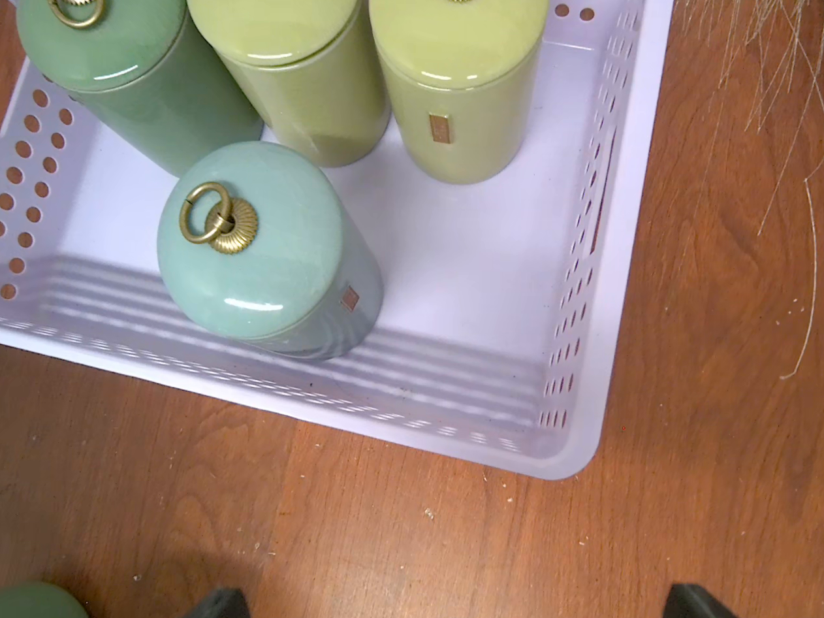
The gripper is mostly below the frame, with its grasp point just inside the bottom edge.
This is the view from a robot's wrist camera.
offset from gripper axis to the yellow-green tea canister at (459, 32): left 3 millimetres, up 122 millimetres
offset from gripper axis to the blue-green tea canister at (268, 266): left 78 millimetres, up 44 millimetres
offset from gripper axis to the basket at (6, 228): left 257 millimetres, up 43 millimetres
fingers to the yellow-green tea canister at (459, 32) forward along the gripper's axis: 158 millimetres
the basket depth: 245 millimetres
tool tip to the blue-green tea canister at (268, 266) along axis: 107 millimetres
